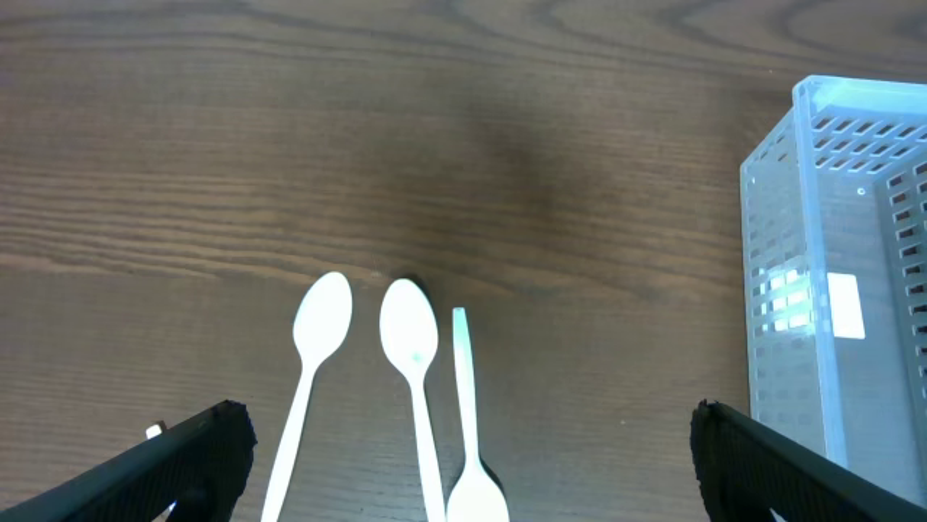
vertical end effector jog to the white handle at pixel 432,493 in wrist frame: Down 18.7 centimetres.
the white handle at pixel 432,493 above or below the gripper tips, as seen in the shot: Below.
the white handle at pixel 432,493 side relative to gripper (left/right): Left.
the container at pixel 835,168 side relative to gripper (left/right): Right.
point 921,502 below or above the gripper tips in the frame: Below.
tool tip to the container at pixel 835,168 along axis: 26.7 centimetres.
